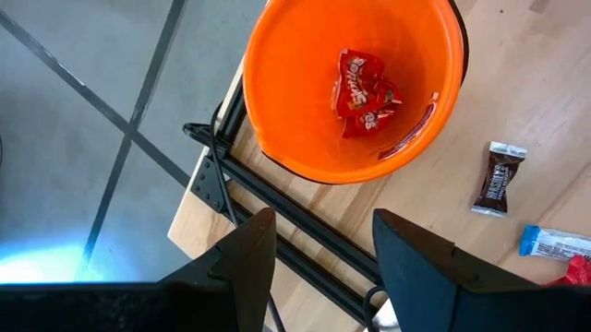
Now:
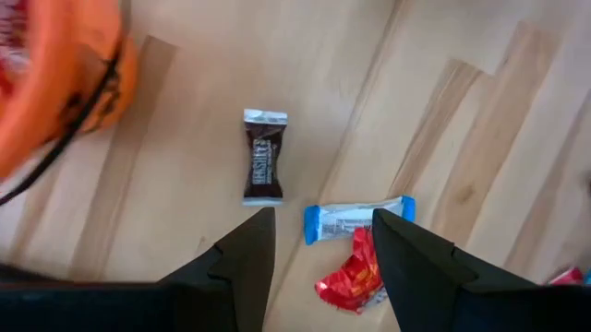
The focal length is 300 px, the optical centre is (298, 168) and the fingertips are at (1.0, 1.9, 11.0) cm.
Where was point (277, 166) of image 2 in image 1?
[507, 188]
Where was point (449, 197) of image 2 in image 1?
out of view
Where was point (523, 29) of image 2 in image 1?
out of view
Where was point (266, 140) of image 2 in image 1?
[505, 167]
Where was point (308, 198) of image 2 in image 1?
[528, 219]
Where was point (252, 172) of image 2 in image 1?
[488, 188]
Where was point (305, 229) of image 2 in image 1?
[521, 242]
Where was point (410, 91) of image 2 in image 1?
out of view
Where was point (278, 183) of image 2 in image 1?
[505, 201]
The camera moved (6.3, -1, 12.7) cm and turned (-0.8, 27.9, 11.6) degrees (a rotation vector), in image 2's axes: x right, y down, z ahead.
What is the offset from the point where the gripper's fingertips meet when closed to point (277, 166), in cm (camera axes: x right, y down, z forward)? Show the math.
Same point in image 1: (507, 188)
Lens distortion: small
Corrected for the turn = (507, 188) rotated by (0.8, -27.9, -11.6) degrees = (335, 159)
Shift in x = 335 - 277 = 58 px
Pixels from centre = 335 - 298 = 37 px
Depth = (focal length * move right - pixels from centre * move ahead) / shift = (300 * 6.3 - 37 * 12.7) / 58 = (1890 - 469.9) / 58 = 1420.1 / 58 = 24.5 cm
Right of the camera = (x - centre x) * depth / focal length = (277 - 298) * 24.5 / 300 = -1.7 cm
Down from the camera = (y - centre y) * depth / focal length = (166 - 168) * 24.5 / 300 = -0.2 cm
From the fingertips = (right, down, depth) - fingertips = (-1.7, -0.2, 24.5) - (1.0, 1.9, 11.0) = (-2.7, -2.1, 13.5) cm
Between the fingers? no
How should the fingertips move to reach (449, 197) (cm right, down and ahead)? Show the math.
Same point in image 1: out of view, so can't triangulate
Depth: about 25.8 cm
Right of the camera = (x - centre x) * depth / focal length = (449 - 298) * 25.8 / 300 = 13.0 cm
Down from the camera = (y - centre y) * depth / focal length = (197 - 168) * 25.8 / 300 = 2.5 cm
From the fingertips = (right, down, depth) - fingertips = (13.0, 2.5, 25.8) - (1.0, 1.9, 11.0) = (12.0, 0.6, 14.8) cm
Between the fingers? no
